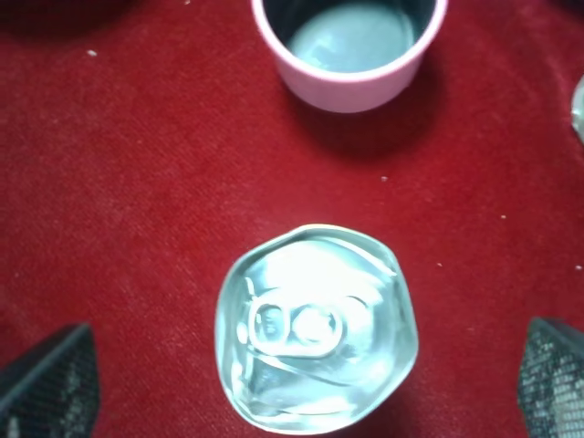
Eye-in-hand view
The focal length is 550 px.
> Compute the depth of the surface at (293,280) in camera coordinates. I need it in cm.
Depth: 14.5 cm.
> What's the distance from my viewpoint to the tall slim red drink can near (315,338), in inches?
Its depth is about 5.5 in.
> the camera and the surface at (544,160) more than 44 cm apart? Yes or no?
No
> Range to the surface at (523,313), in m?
0.280 m from the camera.
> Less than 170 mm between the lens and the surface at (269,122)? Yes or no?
No
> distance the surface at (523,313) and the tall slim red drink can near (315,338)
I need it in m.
Close to 0.179 m.
